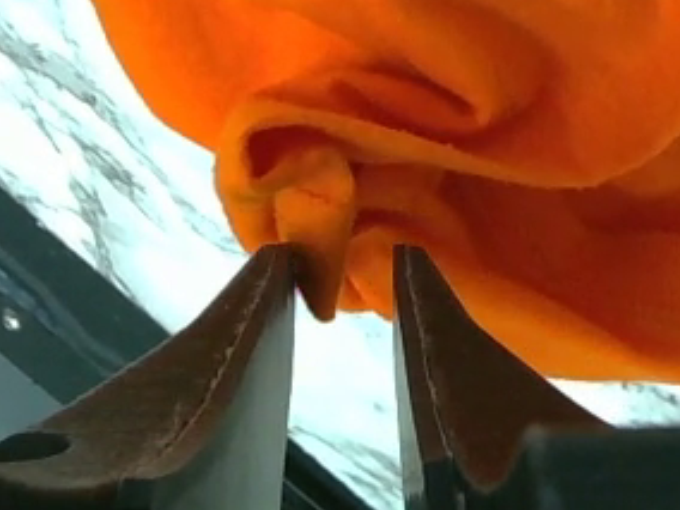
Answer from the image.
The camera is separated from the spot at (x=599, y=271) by 182 mm.
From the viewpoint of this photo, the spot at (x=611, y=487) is 34 mm away.
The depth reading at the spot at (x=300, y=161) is 152 mm.
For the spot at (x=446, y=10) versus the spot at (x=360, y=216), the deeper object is the spot at (x=360, y=216).
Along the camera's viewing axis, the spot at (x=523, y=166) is 153 mm out.
